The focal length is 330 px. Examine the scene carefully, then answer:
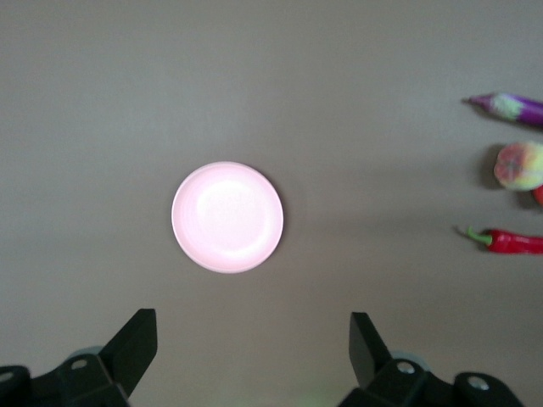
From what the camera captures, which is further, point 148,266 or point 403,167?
point 148,266

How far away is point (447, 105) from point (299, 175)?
0.913 ft

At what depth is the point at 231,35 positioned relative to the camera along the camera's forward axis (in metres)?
0.545

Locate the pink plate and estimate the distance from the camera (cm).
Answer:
(227, 217), 59.9 cm

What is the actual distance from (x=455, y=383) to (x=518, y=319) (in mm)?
687

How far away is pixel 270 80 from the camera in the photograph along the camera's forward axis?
1.828 feet

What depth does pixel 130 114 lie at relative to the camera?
1.889ft

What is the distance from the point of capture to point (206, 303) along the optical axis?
63.9 centimetres

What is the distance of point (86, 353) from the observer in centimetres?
11.3

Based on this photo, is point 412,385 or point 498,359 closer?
point 412,385

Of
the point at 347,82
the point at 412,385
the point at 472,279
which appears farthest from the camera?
the point at 472,279

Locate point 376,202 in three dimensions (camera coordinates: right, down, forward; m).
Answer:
(0.183, -0.009, 0.590)

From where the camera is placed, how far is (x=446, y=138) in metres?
0.565

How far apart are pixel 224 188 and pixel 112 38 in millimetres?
316

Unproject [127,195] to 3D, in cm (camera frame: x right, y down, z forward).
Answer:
(-27.0, -2.2, 60.4)

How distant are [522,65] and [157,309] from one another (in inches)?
30.77

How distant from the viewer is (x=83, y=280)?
0.640 m

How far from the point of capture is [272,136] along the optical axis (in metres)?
0.575
